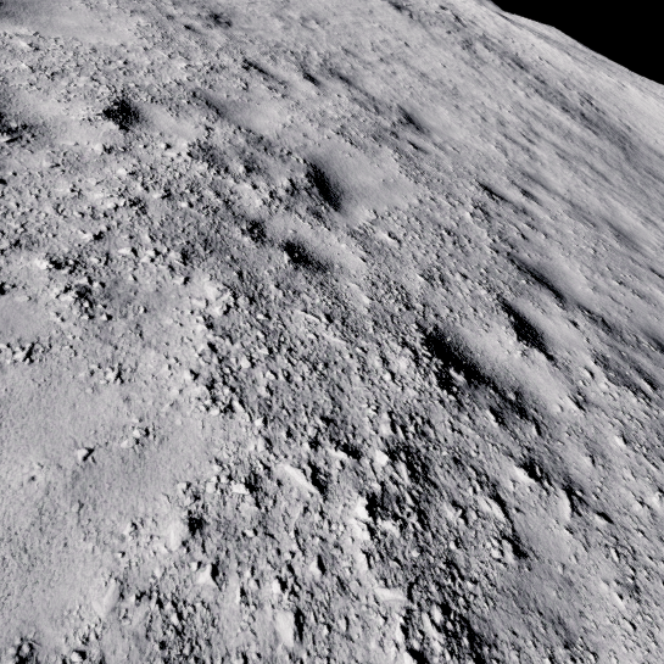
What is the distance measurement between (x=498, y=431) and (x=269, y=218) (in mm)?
2348

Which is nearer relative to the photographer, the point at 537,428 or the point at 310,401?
the point at 310,401

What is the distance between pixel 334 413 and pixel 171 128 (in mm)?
3318

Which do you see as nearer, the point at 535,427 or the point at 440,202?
the point at 535,427

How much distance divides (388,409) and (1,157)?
3.01 m

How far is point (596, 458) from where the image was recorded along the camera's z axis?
2.46m

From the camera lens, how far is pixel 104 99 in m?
3.76

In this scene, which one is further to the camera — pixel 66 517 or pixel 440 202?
pixel 440 202

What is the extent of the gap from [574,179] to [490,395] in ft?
26.2

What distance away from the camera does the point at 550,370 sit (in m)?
3.01

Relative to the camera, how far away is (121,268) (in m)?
2.30

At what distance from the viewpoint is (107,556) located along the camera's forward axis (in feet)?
4.34

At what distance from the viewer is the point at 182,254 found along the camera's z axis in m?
2.57

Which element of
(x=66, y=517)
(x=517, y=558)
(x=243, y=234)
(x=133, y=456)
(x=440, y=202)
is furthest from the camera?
(x=440, y=202)

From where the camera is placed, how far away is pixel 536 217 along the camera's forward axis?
18.7 ft

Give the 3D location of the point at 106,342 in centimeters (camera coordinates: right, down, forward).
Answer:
(-109, 6, 191)

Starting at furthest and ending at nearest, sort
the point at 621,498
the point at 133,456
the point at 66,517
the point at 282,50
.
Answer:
the point at 282,50 → the point at 621,498 → the point at 133,456 → the point at 66,517

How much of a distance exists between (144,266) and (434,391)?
1924 millimetres

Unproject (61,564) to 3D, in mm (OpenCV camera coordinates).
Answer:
(-874, 755, 1271)

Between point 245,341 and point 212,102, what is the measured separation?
3681 mm

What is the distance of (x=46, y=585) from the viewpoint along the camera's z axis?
1.22m

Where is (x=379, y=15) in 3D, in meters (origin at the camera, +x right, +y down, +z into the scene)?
(1.63, -10.71, 13.36)

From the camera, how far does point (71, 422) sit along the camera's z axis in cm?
160
